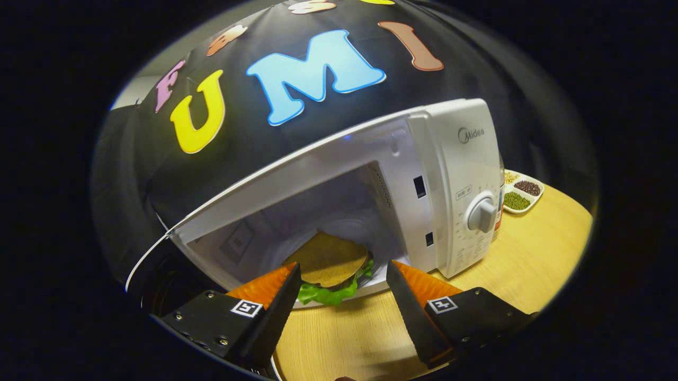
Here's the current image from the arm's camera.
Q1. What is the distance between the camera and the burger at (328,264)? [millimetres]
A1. 206 millimetres

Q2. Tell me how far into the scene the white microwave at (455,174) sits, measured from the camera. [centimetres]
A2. 10.6 centimetres

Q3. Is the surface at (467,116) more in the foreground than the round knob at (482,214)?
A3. yes

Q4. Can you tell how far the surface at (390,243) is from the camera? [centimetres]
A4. 24.8 centimetres

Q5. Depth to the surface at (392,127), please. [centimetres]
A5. 11.0 centimetres

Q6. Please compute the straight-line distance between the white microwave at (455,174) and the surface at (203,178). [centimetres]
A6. 68.9 centimetres

